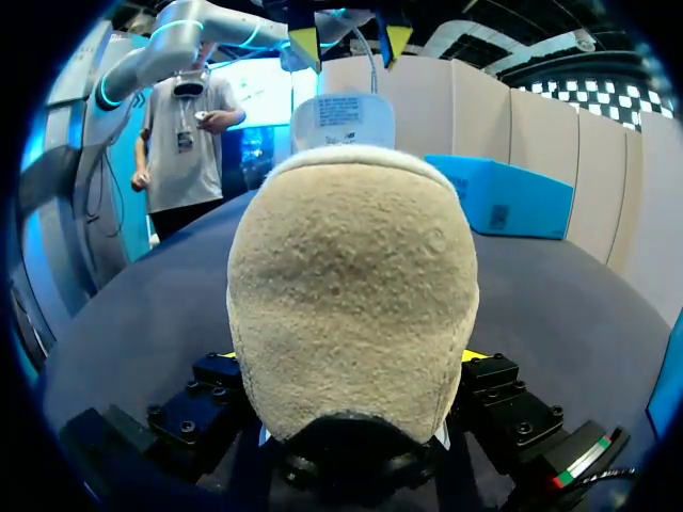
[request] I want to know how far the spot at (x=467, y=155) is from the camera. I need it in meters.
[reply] 1.615m
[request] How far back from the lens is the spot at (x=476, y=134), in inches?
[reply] 60.8in
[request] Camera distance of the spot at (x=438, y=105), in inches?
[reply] 56.3in
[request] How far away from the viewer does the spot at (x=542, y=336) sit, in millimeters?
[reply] 142mm
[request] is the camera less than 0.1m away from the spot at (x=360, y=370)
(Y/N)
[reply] Y
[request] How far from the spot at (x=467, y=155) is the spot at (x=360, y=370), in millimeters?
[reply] 2069mm
